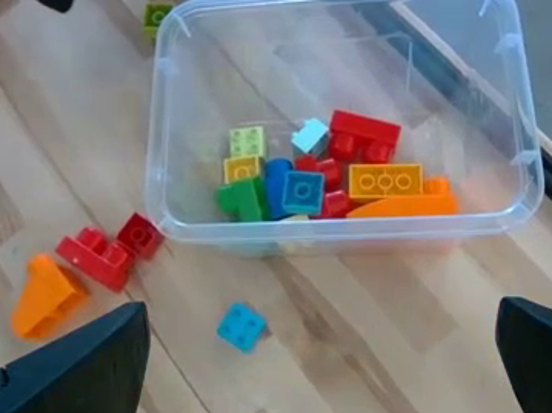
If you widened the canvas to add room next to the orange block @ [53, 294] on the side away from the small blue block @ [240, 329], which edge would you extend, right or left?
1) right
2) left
2)
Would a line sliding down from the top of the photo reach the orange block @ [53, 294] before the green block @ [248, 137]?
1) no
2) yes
1)
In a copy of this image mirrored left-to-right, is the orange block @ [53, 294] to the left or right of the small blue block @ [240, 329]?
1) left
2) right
2)
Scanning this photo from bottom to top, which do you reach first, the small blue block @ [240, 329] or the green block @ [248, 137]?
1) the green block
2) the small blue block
2)
